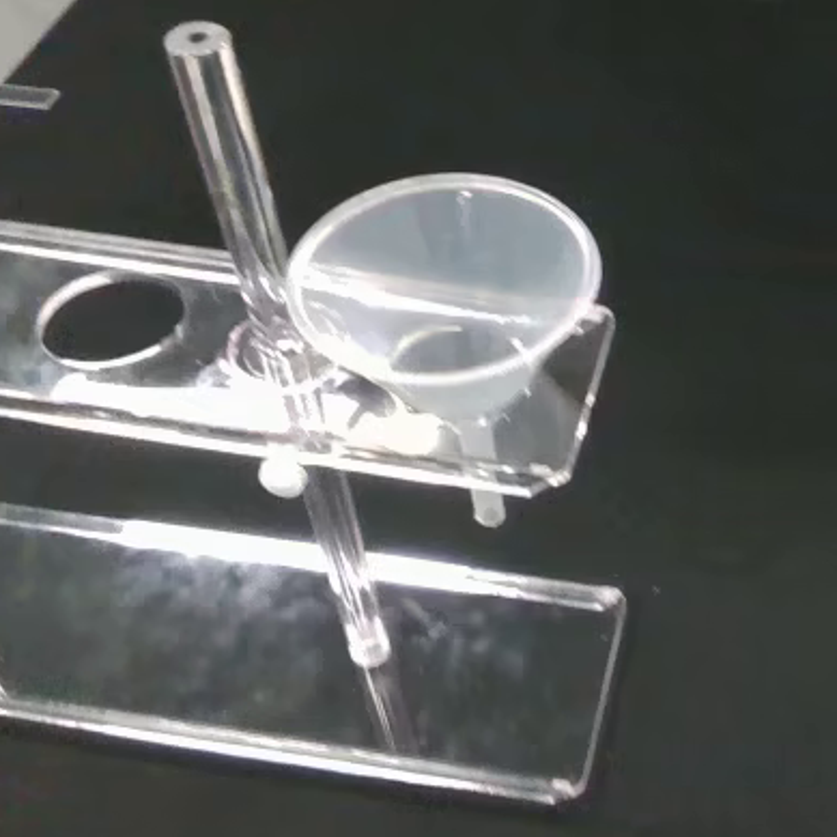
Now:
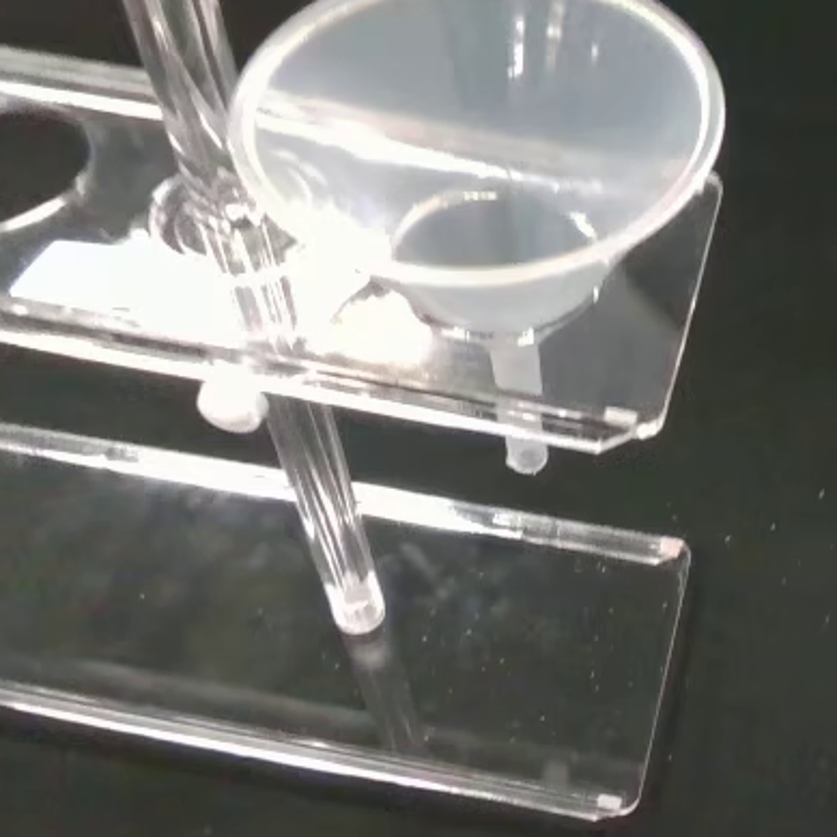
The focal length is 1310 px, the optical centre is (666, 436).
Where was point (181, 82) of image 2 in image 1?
[250, 256]
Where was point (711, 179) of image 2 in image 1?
[600, 310]
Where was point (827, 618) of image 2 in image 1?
[735, 646]
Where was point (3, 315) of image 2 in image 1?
[132, 417]
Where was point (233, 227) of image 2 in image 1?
[283, 355]
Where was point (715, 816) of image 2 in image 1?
[644, 795]
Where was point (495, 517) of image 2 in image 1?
[475, 577]
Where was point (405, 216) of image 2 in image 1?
[398, 343]
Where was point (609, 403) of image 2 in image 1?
[533, 461]
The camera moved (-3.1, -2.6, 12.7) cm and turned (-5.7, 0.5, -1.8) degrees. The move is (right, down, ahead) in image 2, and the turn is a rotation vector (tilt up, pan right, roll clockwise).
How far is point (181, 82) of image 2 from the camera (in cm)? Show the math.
Same point in image 1: (250, 256)
Lens distortion: small
Without the rotation = (250, 256) rotated by (5.7, -0.5, 1.8) degrees = (237, 107)
Parallax in x = 237 - 181 = 56 px
Pixels from centre = 237 - 666 = -429 px
Depth = (focal length × move right - pixels from centre × move ahead) / parallax = (1310 × (-3.1) - (-429) × 12.7) / 56 = (-4061 - (-5448.3)) / 56 = 1387.3 / 56 = 24.8 cm
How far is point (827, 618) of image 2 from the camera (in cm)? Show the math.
Same point in image 1: (735, 646)
Lens distortion: small
Without the rotation = (735, 646) rotated by (5.7, -0.5, 1.8) degrees = (718, 516)
Parallax in x = 718 - 827 = -109 px
Pixels from centre = 718 - 666 = 52 px
Depth = (focal length × move right - pixels from centre × move ahead) / parallax = (1310 × (-3.1) - 52 × 12.7) / (-109) = (-4061 - 660.4) / (-109) = -4721.4 / (-109) = 43.3 cm
